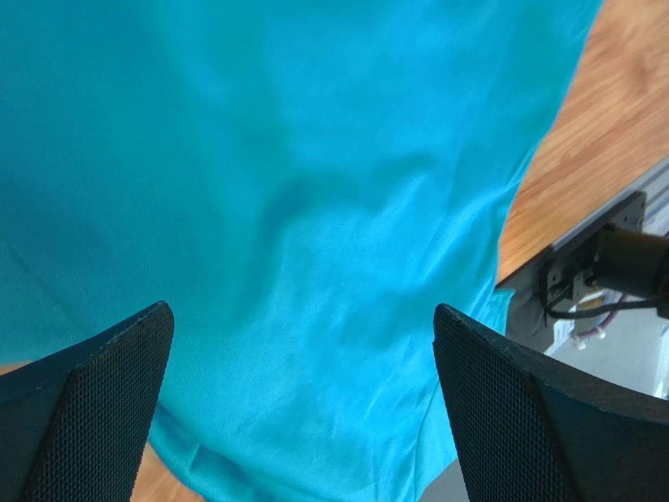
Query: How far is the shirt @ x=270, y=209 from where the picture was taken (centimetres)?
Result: 22.8
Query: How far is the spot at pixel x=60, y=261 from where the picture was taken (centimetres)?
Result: 17.2
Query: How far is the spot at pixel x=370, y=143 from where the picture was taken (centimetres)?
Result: 25.9
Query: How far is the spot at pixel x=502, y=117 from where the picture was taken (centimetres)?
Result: 33.2
